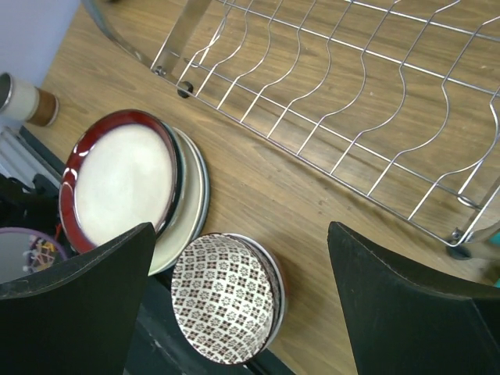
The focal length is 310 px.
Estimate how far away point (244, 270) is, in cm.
31.9
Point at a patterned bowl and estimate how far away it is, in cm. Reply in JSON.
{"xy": [223, 298], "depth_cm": 32.4}
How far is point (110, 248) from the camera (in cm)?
10.9
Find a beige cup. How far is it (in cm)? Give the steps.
Pixel: (26, 103)
Opposite edges: (19, 119), (32, 85)
Size in pixels = √((32 − 19)² + (119 − 85)²) = 36 px
Physical size ≈ 6.6 cm
Distance from the camera = focal length × physical size ÷ size in pixels = 310 × 6.6 ÷ 36 = 56.8 cm
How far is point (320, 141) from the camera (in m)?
0.339
